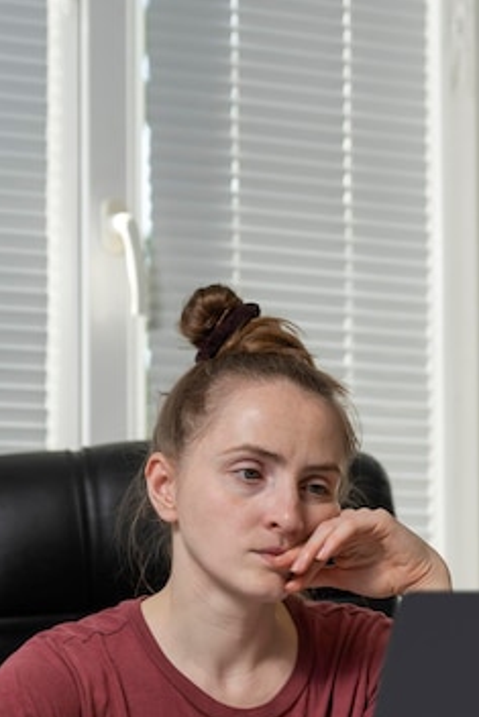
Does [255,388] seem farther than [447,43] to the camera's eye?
No

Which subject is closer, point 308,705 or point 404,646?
point 404,646

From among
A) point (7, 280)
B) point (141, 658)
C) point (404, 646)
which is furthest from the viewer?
point (7, 280)

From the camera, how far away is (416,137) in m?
2.93

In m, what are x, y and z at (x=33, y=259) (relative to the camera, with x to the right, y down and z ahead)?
(-0.30, -0.14, 2.61)

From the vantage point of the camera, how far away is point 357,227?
286 centimetres

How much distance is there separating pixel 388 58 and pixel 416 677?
2019 millimetres

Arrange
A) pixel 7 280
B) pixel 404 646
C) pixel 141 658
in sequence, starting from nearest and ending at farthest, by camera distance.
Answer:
pixel 404 646 → pixel 141 658 → pixel 7 280

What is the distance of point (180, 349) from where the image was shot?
8.75 feet

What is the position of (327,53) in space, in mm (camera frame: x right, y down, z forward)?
(139, -482, 2865)

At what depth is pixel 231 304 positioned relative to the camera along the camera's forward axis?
1839 millimetres

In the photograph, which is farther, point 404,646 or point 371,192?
point 371,192

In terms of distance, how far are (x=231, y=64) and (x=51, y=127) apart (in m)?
0.31

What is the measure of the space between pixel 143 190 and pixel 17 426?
1.33 feet

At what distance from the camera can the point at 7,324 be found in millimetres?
2579

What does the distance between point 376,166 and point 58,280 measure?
0.59m

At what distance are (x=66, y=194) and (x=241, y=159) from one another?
29cm

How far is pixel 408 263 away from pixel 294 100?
1.04ft

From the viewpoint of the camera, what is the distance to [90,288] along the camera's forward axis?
261 centimetres

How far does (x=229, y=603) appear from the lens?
5.29 ft

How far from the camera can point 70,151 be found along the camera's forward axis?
2654 mm

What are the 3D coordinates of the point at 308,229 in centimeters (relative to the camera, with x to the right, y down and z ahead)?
(11, -20, 282)

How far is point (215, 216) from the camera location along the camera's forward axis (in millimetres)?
2736
